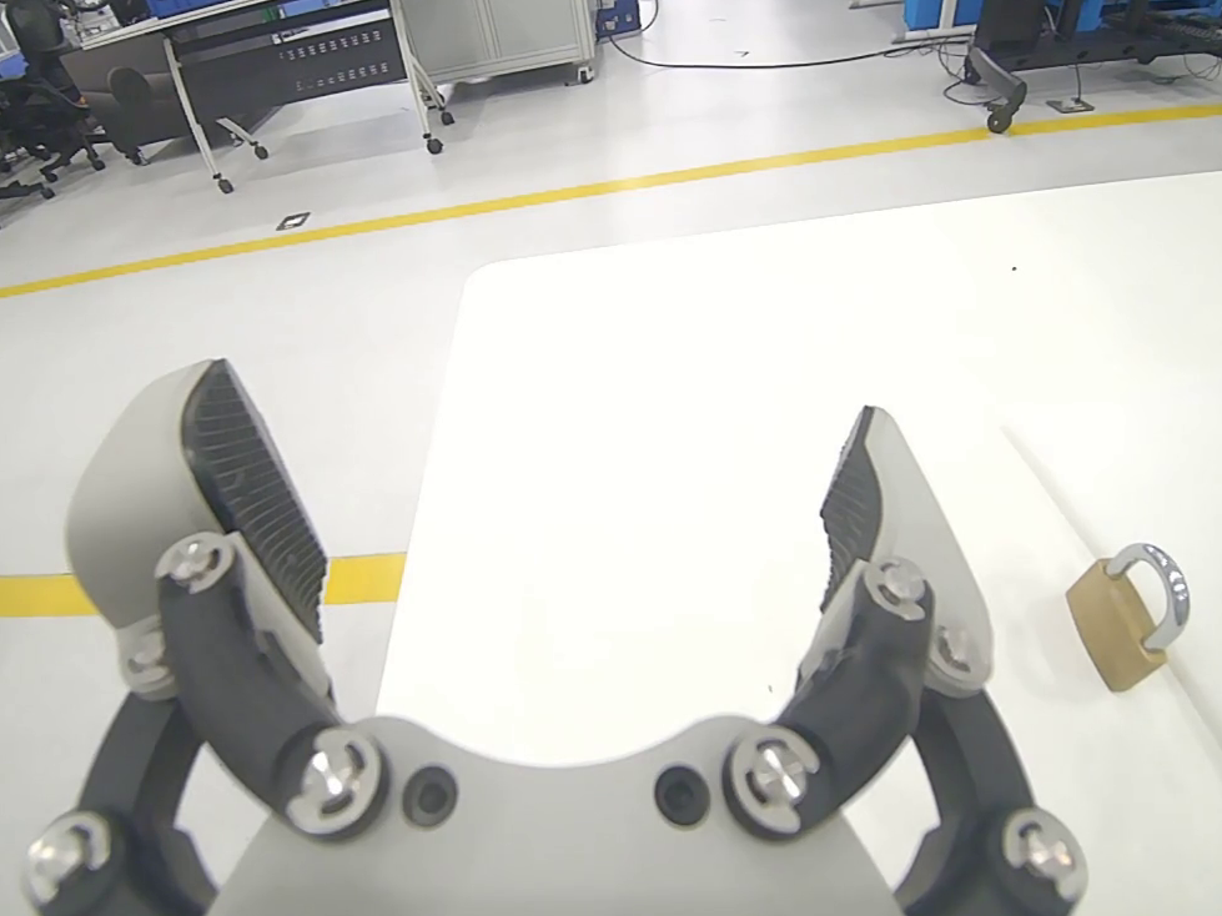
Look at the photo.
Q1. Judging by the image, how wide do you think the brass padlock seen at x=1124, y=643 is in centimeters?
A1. 4.6

